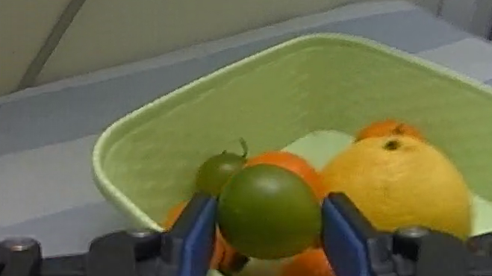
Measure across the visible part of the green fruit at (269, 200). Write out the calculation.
Real size: about 2.6 cm
Edges: (269, 165), (269, 259)
Size in the image = 259 - 165 = 94 px
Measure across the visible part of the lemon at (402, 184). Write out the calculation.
Real size: about 5.5 cm
Edges: (323, 177), (469, 190)
Size in the image = sqrt((469 - 323)^2 + (190 - 177)^2) = 147 px
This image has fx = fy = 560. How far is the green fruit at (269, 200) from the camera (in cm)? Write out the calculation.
Depth = focal length * real size / size in the image = 560 * 2.6 / 94 = 15.5 cm
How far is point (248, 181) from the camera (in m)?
0.152
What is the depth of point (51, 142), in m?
0.287
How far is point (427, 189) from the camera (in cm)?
18.7
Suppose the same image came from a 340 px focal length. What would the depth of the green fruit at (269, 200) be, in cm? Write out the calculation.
Depth = focal length * real size / size in the image = 340 * 2.6 / 94 = 9.4 cm
